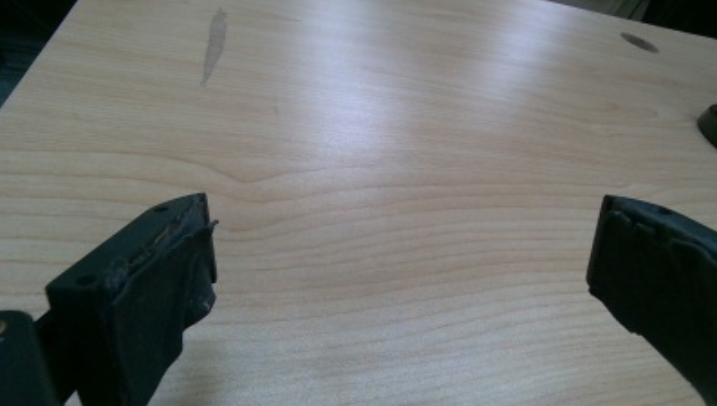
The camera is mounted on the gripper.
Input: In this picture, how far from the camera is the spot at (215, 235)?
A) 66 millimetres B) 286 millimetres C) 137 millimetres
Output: C
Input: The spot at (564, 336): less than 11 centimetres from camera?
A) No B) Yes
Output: A
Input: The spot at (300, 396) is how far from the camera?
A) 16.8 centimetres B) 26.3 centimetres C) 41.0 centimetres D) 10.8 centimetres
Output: D
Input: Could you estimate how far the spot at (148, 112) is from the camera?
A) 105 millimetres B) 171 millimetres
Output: B
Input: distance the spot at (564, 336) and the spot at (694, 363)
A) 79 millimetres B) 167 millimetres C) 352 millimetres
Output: A
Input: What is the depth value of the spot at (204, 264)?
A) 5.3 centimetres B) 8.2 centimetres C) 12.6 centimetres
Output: B
